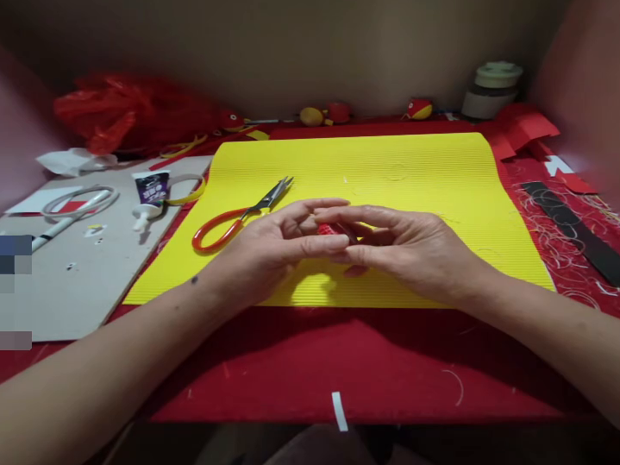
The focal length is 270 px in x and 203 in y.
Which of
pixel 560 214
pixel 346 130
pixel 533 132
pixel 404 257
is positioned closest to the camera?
pixel 404 257

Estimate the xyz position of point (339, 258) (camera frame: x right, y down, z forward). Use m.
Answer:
(0.022, 0.025, 0.201)

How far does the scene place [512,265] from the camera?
0.229 metres

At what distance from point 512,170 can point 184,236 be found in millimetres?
428

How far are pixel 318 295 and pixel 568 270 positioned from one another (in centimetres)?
23.1

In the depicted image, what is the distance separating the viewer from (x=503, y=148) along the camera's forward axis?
34.1 centimetres

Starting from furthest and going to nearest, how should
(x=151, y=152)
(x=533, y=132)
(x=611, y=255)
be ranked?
(x=151, y=152)
(x=533, y=132)
(x=611, y=255)

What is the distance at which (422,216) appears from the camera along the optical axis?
0.170 m

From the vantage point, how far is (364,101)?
0.488m

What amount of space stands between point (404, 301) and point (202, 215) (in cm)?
27.9

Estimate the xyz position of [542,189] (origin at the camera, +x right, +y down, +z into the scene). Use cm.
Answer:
(28.0, -6.8, 28.5)

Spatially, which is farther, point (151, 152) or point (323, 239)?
point (151, 152)

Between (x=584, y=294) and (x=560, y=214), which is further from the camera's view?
(x=560, y=214)

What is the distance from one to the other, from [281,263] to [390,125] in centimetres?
43.6

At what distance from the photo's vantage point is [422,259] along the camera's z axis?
0.529 feet

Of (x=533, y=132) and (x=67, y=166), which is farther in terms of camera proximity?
(x=67, y=166)

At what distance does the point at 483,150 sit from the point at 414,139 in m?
0.095

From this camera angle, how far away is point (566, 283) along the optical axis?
20.8 cm

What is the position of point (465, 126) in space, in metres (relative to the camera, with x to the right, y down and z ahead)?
(0.261, -0.236, 0.412)

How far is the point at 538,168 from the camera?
0.313 meters

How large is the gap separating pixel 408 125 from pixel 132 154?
50.4 centimetres

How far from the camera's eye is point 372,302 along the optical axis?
223 mm

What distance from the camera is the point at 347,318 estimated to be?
0.235 m
